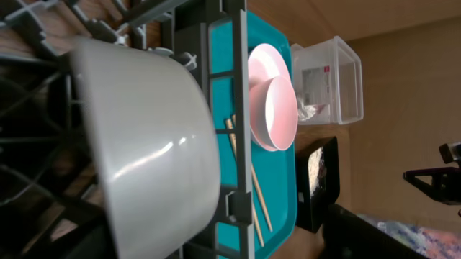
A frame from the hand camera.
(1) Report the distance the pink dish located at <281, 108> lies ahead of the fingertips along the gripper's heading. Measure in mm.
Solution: 330 mm.
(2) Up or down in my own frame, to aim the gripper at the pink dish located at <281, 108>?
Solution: Down.
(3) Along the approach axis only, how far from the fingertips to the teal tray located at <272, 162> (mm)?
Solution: 307 mm.
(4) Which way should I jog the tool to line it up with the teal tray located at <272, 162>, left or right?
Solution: Right.
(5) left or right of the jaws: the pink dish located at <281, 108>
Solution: Right.
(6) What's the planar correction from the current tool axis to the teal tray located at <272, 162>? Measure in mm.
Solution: Right by 80 mm, down by 183 mm.
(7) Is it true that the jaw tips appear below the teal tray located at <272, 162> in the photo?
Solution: Yes.
